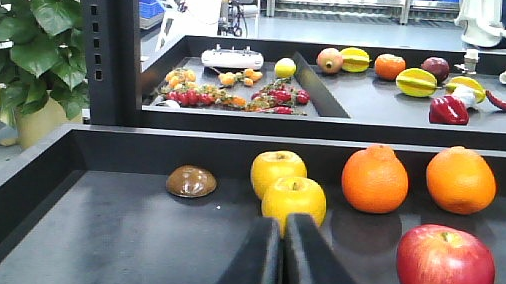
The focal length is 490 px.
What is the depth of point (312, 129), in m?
0.891
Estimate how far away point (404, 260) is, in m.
0.518
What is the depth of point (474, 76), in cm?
157.7
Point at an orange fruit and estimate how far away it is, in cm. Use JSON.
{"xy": [375, 181], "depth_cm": 69.0}
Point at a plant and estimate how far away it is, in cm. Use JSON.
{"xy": [28, 23], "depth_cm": 207.2}
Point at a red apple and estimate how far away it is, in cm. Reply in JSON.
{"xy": [446, 270], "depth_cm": 48.9}
